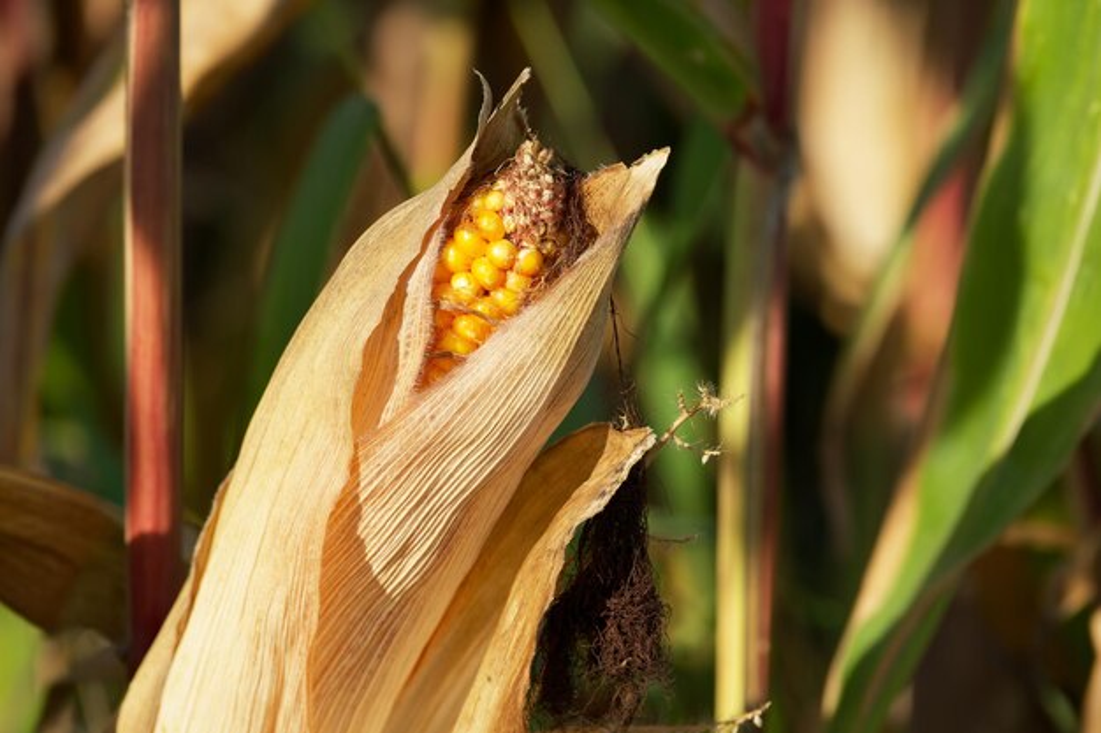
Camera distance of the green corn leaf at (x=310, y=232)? 810 millimeters
